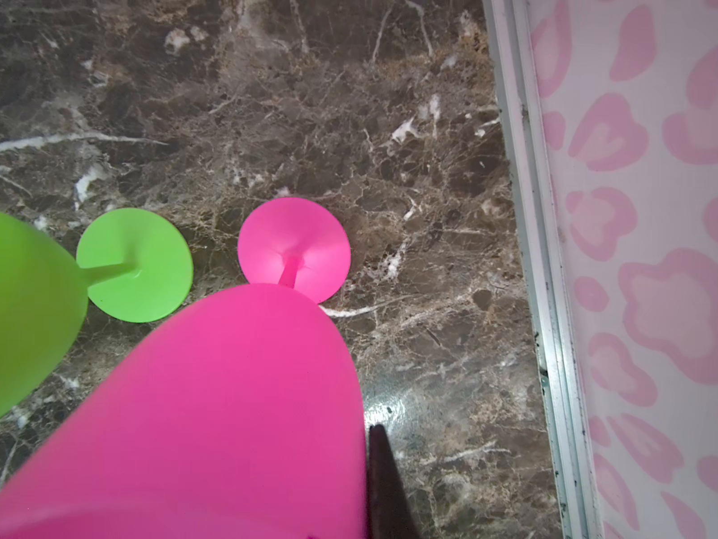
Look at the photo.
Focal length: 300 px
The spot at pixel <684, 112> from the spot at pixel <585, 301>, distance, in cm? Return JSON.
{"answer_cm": 16.0}

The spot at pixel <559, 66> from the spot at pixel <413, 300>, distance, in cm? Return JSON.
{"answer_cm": 22.2}

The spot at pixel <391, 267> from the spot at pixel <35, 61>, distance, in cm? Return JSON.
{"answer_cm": 26.1}

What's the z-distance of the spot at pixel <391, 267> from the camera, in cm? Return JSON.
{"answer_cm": 23.1}

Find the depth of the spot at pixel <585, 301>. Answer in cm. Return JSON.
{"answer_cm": 28.7}

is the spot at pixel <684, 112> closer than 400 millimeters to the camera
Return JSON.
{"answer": true}

